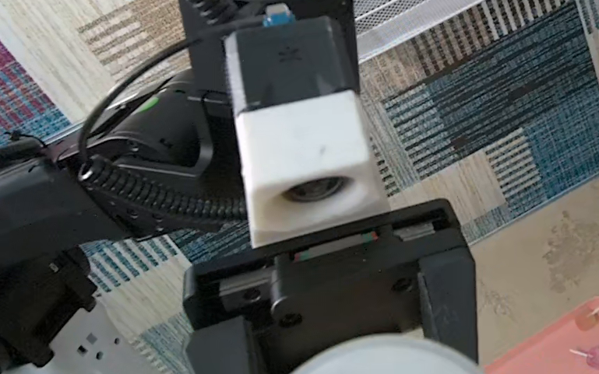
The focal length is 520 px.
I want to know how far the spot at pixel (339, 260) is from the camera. Roughly 20.5 cm from the viewpoint.
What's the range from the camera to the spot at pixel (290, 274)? 20.4 cm, roughly.
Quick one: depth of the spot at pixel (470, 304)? Close to 19.8 cm.
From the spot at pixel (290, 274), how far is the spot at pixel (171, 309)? Somewhere around 75.5 cm.
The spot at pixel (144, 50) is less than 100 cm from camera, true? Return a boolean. True
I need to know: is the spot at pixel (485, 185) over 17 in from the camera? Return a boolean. True
